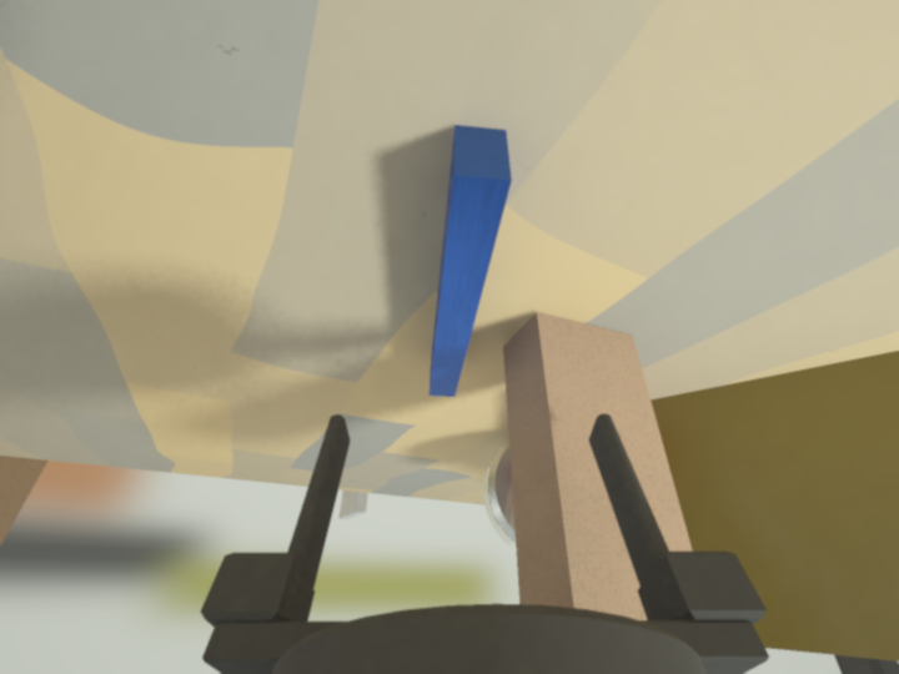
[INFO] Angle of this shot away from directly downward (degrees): 58°
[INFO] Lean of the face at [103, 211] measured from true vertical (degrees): 90°
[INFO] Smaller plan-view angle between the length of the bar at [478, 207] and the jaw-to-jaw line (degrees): 85°
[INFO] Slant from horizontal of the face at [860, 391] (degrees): 90°
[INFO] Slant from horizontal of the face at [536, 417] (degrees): 90°
